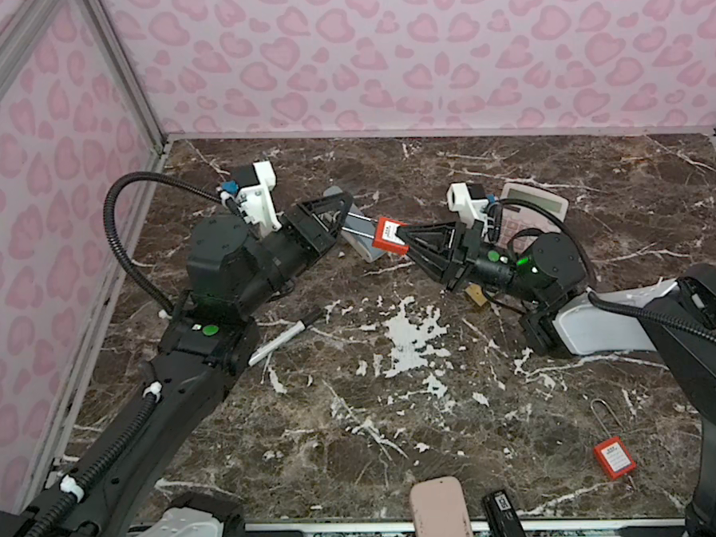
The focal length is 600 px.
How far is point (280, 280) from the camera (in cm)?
67.2
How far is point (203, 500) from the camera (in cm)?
67.8
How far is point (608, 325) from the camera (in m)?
0.64
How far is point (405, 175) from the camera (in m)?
1.17
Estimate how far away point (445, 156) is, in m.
1.20
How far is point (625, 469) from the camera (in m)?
0.81
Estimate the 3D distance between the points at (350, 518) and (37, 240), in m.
0.61
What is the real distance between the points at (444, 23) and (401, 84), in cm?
15.8
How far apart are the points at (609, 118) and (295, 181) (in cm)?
66.1
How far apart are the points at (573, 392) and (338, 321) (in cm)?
38.0
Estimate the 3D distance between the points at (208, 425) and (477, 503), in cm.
39.4
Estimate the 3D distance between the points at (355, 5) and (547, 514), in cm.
83.6
